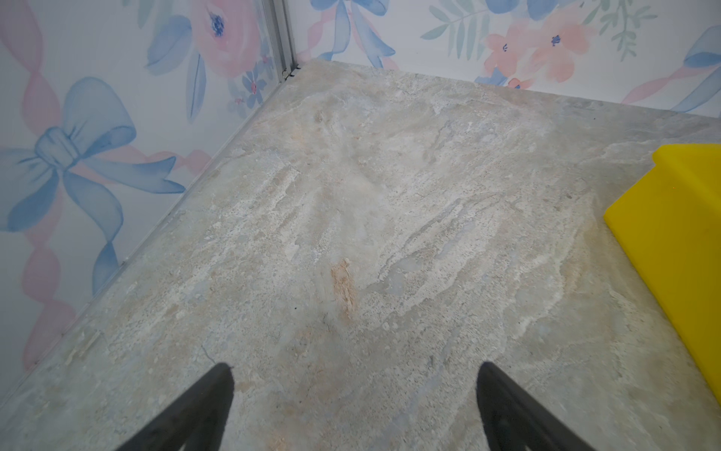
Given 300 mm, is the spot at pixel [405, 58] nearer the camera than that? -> No
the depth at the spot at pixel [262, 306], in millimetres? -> 215 mm
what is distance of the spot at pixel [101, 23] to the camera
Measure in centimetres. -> 23.1 cm
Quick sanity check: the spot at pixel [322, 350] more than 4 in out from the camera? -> Yes
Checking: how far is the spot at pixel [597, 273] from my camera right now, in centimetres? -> 23.2 cm
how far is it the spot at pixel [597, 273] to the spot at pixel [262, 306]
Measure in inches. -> 11.9 in
